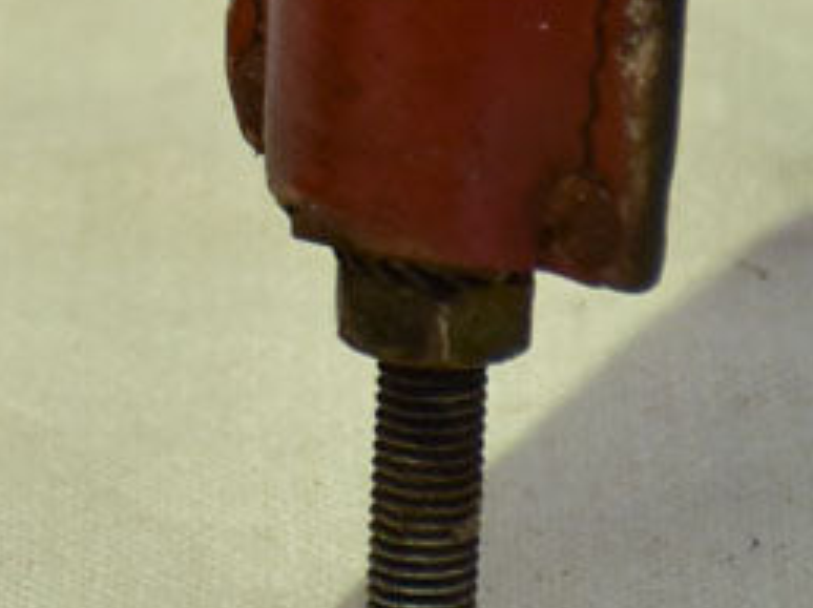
What distance is pixel [625, 477] from the camera at (m)? around 0.695 m
Report the depth value at the threaded metal screw near [426, 540]. Answer in m. around 0.631 m
Tell me the distance from the viewpoint to the hex nut near [433, 313]. Answer in m. around 0.620 m
what is distance of pixel [187, 171] to the camera
Answer in m. around 0.764 m
distance camera pixel [776, 171]
Answer in m. around 0.754 m
Estimate depth: pixel [745, 33]. Answer in m. around 0.785 m
